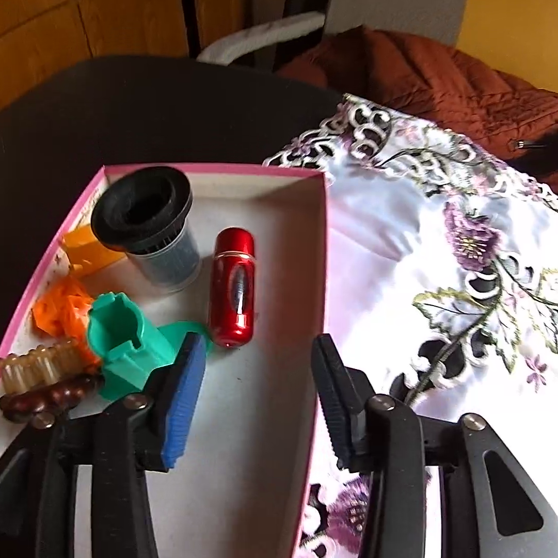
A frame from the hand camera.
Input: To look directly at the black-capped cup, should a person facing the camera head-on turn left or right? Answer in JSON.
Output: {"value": "right"}
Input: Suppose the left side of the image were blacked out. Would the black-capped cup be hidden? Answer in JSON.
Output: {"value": "yes"}
